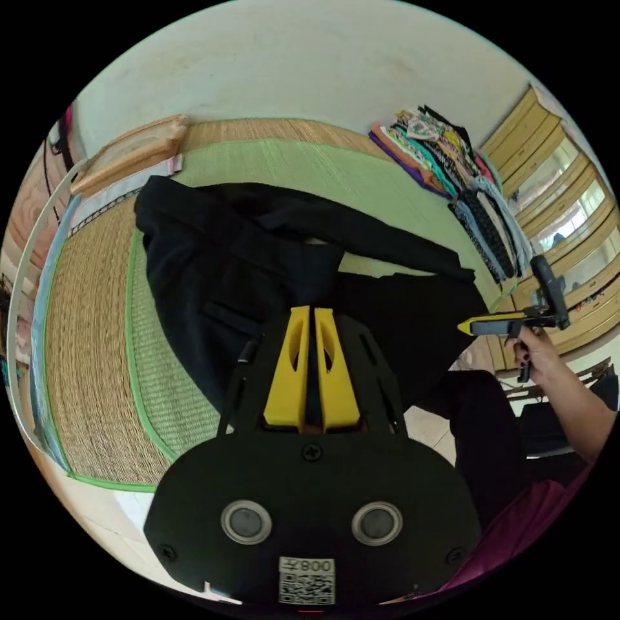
Question: Pixel (464,258) or pixel (309,189), farther from camera? Reply in plain English.
Answer: Pixel (464,258) is the farther one.

Question: Which of pixel (230,168) or pixel (440,185) is the shorter distance from the camera? Reply in plain English.
Answer: Closer: pixel (230,168)

Question: Distance from camera: which is greater, pixel (439,205) or pixel (202,175)? Reply in plain English.
Answer: pixel (439,205)

Question: what is distance of pixel (411,467) to the camera
Report lengths in m. Reply in plain English.
Answer: I'd say 0.040 metres.

Question: Checking: how far is pixel (440,185) from pixel (439,205), in m? Reply in plain English.
Answer: Best guess: 0.164 metres.

Question: Let me check the distance from pixel (230,168) to pixel (309,189). Report lengths in m. Reply in plain English.
Answer: Looks like 0.223 metres.

